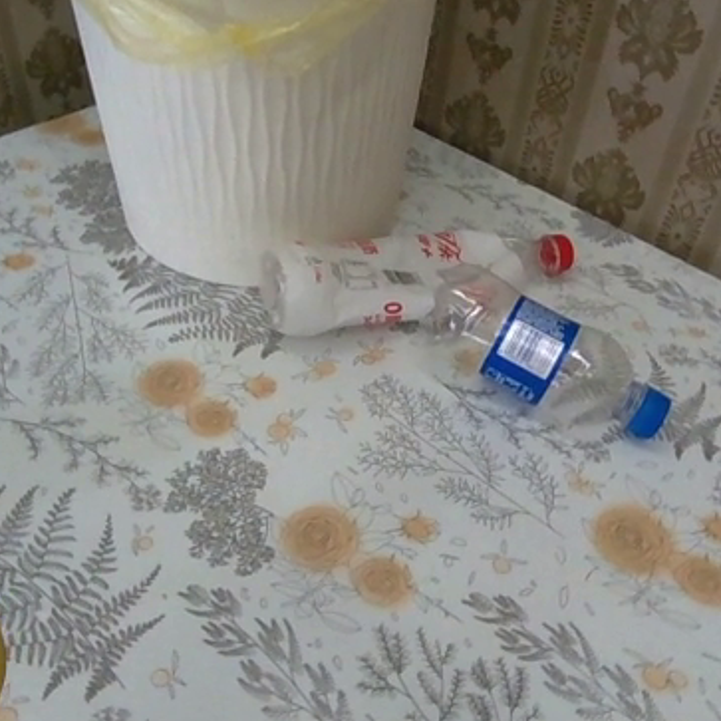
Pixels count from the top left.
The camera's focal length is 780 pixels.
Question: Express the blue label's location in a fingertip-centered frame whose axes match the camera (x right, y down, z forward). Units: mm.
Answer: [86, -17, 371]

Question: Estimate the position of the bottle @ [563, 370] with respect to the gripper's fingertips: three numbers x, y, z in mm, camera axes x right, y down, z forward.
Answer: [109, -11, 369]

